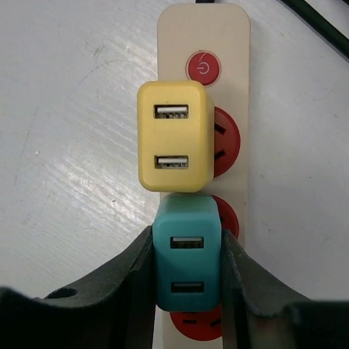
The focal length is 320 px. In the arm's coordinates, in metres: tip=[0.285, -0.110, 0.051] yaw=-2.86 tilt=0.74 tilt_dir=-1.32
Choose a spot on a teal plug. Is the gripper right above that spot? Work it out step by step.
Teal plug: at (187, 274)
Going straight down, the gripper lands at: (191, 235)
Gap right in the picture: about -0.002 m
Gap up in the picture: about -0.010 m
Picture right, in the arm's axes = (cos(yaw), sin(yaw)) = (cos(-2.86), sin(-2.86)) = (-0.961, -0.278)
Picture up, in the arm's axes = (-sin(yaw), cos(yaw)) = (0.278, -0.961)
Move = gap right * picture right + gap up * picture up = -0.002 * (-0.961, -0.278) + (-0.010) * (0.278, -0.961) = (-0.001, 0.010) m
Target = tip + move = (0.285, -0.110) + (-0.001, 0.010) = (0.284, -0.100) m
Distance to move = sqrt((-0.001)^2 + 0.010^2) = 0.010 m
Lined up (within 0.02 m)? 0.010 < 0.02, so yes
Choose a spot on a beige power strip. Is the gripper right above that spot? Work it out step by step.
Beige power strip: at (204, 32)
Going straight down, the gripper lands at: (191, 235)
Gap right in the picture: about 0.005 m
Gap up in the picture: about 0.096 m
Picture right, in the arm's axes = (cos(yaw), sin(yaw)) = (cos(-2.86), sin(-2.86)) = (-0.961, -0.278)
Picture up, in the arm's axes = (-sin(yaw), cos(yaw)) = (0.278, -0.961)
Move = gap right * picture right + gap up * picture up = 0.005 * (-0.961, -0.278) + 0.096 * (0.278, -0.961) = (0.022, -0.094) m
Target = tip + move = (0.285, -0.110) + (0.022, -0.094) = (0.307, -0.204) m
Distance to move = sqrt(0.022^2 + (-0.094)^2) = 0.097 m
Lined up (within 0.02 m)? 0.097 >= 0.02, so no
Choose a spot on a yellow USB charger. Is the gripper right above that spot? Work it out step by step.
Yellow USB charger: at (175, 137)
Going straight down, the gripper lands at: (191, 235)
Gap right in the picture: about -0.006 m
Gap up in the picture: about 0.044 m
Picture right, in the arm's axes = (cos(yaw), sin(yaw)) = (cos(-2.86), sin(-2.86)) = (-0.961, -0.278)
Picture up, in the arm's axes = (-sin(yaw), cos(yaw)) = (0.278, -0.961)
Move = gap right * picture right + gap up * picture up = -0.006 * (-0.961, -0.278) + 0.044 * (0.278, -0.961) = (0.018, -0.041) m
Target = tip + move = (0.285, -0.110) + (0.018, -0.041) = (0.303, -0.151) m
Distance to move = sqrt(0.018^2 + (-0.041)^2) = 0.045 m
Lined up (within 0.02 m)? 0.045 >= 0.02, so no
